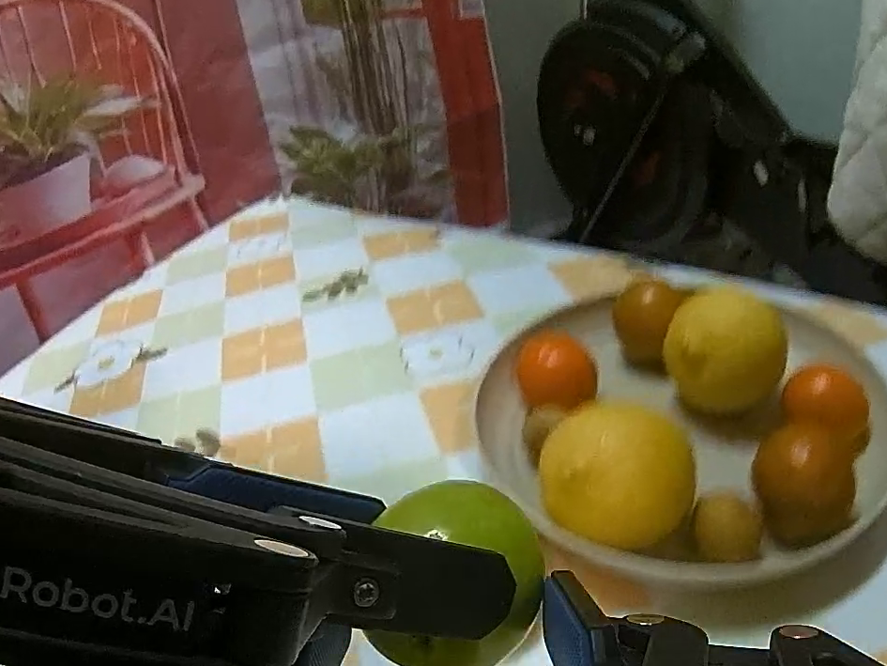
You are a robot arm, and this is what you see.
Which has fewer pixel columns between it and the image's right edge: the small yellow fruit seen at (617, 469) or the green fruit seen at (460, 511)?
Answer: the small yellow fruit
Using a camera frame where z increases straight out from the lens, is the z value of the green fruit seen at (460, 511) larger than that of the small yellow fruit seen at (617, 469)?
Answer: no
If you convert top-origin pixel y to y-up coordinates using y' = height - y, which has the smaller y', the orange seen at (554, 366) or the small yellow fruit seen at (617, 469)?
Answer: the small yellow fruit
